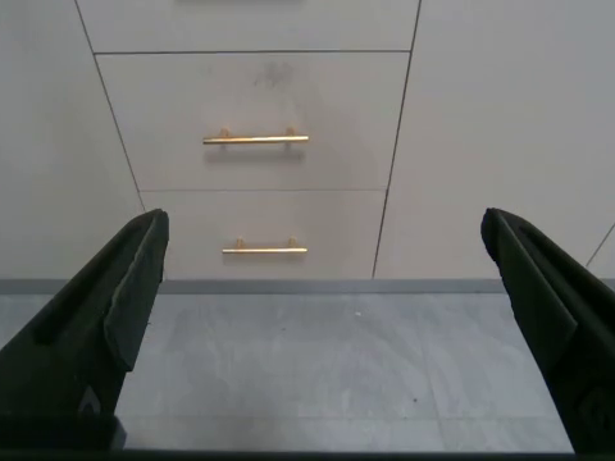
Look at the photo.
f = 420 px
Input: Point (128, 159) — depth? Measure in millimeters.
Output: About 666 millimeters
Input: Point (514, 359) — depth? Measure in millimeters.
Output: About 839 millimeters
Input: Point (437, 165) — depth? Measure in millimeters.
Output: About 683 millimeters
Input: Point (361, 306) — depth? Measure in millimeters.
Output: About 914 millimeters
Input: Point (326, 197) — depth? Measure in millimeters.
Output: About 729 millimeters
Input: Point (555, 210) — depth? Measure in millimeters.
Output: About 765 millimeters
